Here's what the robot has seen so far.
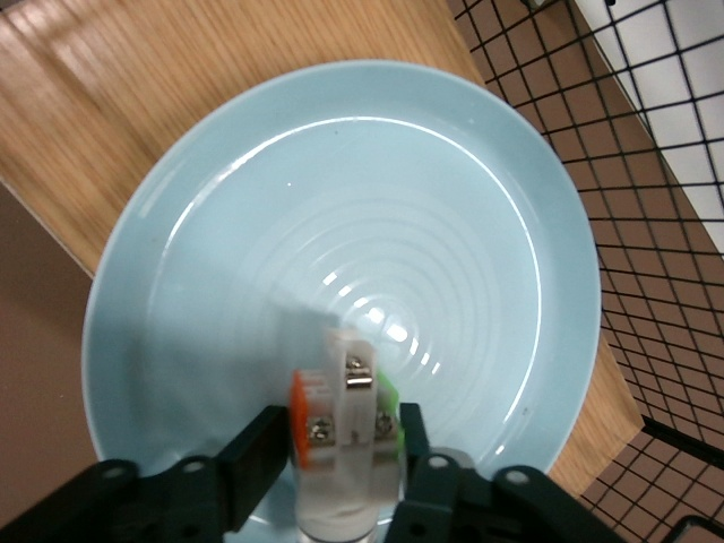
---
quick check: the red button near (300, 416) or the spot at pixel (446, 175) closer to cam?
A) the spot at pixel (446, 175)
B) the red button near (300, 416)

B

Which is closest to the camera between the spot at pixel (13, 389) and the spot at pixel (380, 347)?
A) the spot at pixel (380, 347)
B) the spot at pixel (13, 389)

A

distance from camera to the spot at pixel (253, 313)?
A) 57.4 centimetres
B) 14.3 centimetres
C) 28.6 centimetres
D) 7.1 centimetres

B

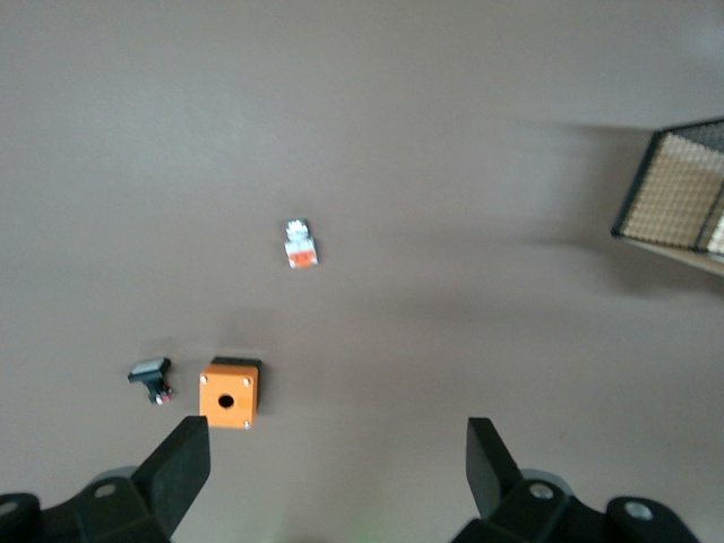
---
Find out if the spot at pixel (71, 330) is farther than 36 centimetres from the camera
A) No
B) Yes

B

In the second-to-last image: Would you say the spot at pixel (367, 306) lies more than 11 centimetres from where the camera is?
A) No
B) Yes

B

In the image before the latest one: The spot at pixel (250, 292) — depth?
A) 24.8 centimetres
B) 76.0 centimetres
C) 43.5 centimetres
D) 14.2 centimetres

D

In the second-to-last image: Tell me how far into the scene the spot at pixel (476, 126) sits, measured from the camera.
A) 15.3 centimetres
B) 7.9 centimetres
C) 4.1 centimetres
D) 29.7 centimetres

A

